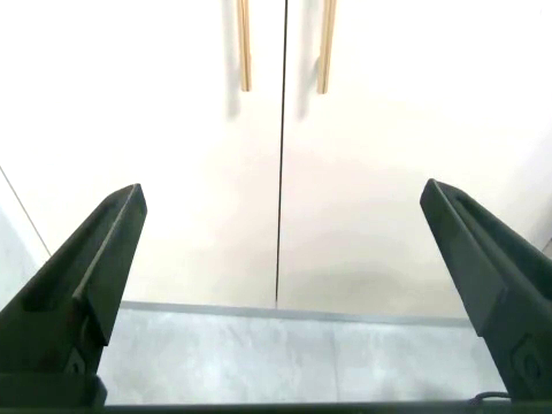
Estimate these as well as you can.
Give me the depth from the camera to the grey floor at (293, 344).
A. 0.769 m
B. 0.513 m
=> A. 0.769 m
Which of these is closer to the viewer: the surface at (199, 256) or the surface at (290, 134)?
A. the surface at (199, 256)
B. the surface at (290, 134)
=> B. the surface at (290, 134)
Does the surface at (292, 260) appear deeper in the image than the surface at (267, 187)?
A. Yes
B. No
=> A. Yes
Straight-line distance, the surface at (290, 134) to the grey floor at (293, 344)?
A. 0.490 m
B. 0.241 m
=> A. 0.490 m
